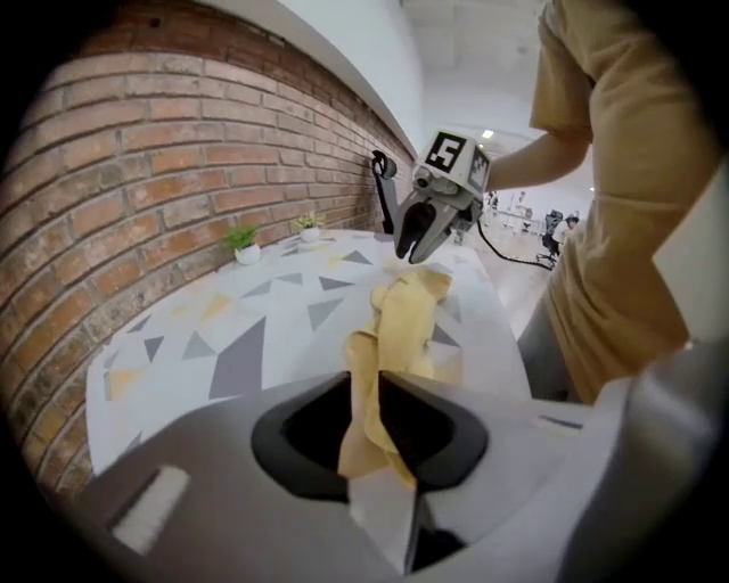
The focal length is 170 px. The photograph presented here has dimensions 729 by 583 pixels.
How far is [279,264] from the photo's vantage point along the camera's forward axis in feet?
1.205

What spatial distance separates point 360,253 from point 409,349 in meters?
0.314

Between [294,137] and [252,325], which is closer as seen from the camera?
[252,325]

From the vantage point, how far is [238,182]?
33.6 cm

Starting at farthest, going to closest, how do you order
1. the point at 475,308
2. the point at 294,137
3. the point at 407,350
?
the point at 294,137
the point at 475,308
the point at 407,350

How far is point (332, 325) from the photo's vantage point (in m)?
0.211

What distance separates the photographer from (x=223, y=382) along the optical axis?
131 mm

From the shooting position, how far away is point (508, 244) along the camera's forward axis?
10.152ft

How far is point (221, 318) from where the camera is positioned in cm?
21.0

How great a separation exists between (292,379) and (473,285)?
1.079ft

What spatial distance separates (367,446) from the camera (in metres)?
0.105

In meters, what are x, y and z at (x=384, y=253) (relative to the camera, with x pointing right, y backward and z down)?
(0.046, -0.426, -0.092)

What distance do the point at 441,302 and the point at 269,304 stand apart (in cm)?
26.5

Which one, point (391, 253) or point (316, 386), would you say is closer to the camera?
point (316, 386)

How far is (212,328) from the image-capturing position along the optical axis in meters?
0.191

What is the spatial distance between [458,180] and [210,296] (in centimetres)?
43.9

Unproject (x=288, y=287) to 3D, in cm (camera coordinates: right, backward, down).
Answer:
(-13.7, -28.6, -0.4)
